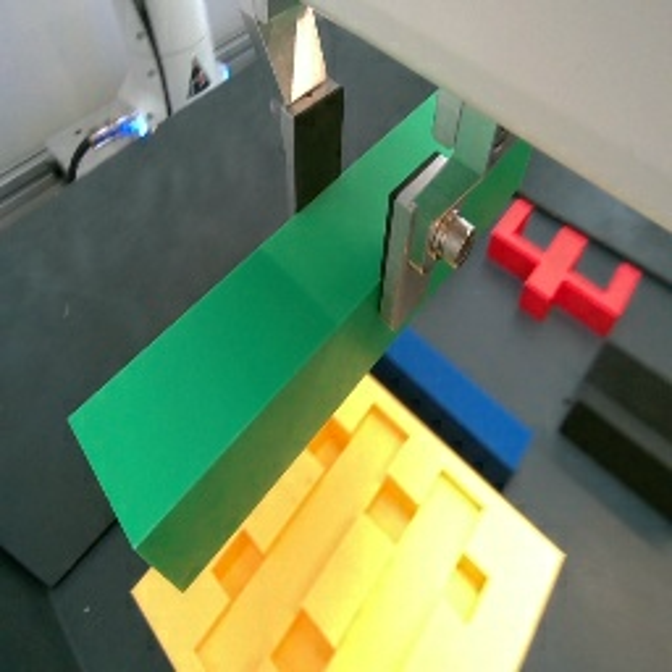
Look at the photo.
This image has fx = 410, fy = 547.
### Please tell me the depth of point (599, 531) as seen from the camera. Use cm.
Looks like 36.5 cm.

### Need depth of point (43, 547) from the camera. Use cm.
It's about 34.3 cm away.

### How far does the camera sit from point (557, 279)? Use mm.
470 mm, roughly.

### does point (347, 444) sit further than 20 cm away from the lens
Yep

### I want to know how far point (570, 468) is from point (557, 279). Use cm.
I'd say 16.7 cm.

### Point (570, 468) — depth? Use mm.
Around 394 mm.

